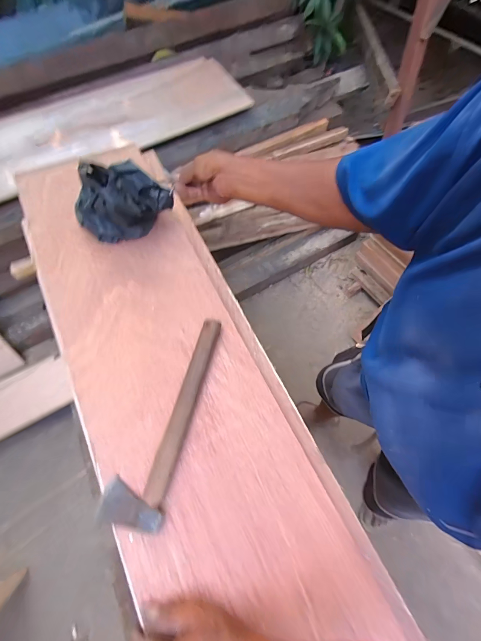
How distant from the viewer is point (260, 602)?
393mm

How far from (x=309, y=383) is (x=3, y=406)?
121.7 cm

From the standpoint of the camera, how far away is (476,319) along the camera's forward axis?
20.8cm

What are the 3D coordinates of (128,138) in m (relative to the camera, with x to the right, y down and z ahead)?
(-0.460, -0.748, 1.210)

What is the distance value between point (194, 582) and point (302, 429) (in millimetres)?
266

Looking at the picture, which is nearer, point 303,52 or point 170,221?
point 170,221

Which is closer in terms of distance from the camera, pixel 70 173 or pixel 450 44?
pixel 70 173

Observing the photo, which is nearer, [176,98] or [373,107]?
[176,98]

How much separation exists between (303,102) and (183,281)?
4.250ft

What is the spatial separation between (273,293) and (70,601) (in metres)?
1.388

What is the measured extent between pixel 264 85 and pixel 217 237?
85.0 cm

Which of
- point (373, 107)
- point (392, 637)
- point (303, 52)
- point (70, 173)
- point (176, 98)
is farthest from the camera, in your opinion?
point (373, 107)

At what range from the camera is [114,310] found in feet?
1.847

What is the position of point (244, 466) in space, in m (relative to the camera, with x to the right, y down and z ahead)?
(0.006, 0.231, 0.466)

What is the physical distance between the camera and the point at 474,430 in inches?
8.20

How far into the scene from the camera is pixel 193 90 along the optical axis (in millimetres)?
1384

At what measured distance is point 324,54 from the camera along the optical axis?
165.3 centimetres

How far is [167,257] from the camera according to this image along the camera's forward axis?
2.056 ft

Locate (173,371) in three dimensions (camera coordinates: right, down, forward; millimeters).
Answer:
(-118, 89, 519)

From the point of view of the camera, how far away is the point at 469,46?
4.731 ft

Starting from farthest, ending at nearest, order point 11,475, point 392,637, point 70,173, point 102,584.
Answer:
point 11,475 → point 102,584 → point 70,173 → point 392,637

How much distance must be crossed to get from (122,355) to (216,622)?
0.392 m

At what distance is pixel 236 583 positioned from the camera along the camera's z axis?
0.402 m
